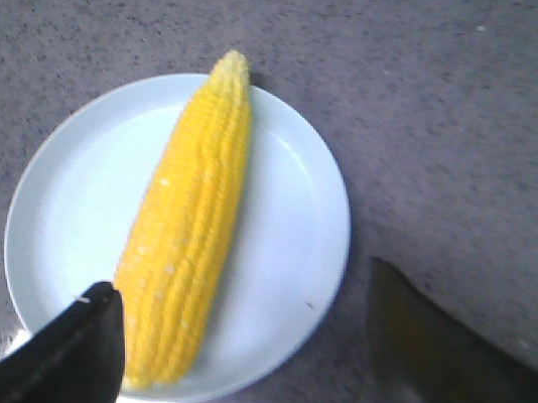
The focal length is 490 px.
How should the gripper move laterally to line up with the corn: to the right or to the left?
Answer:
left
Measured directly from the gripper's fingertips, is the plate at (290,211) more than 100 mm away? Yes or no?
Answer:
yes
